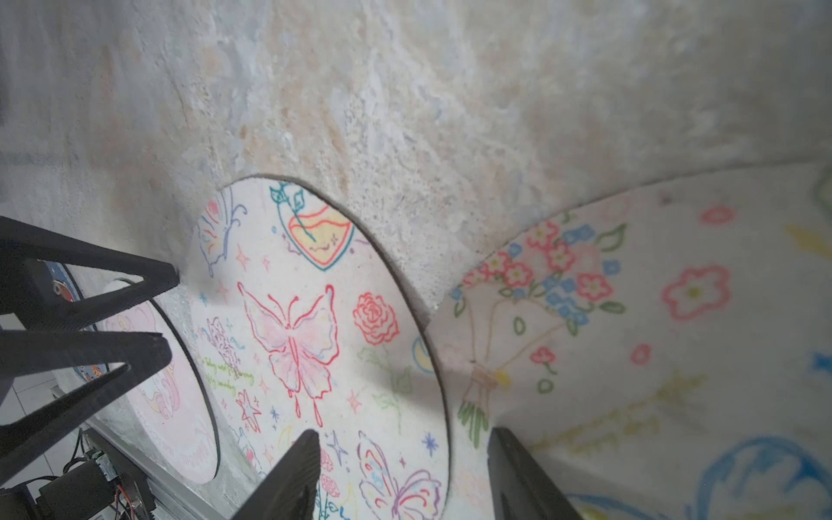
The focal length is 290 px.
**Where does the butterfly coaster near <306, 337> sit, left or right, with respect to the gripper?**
left

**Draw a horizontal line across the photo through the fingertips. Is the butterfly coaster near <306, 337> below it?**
no

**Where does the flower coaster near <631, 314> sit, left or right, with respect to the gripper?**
right

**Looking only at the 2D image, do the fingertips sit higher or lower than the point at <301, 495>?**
higher

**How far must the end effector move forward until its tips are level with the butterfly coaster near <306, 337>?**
4.4 cm

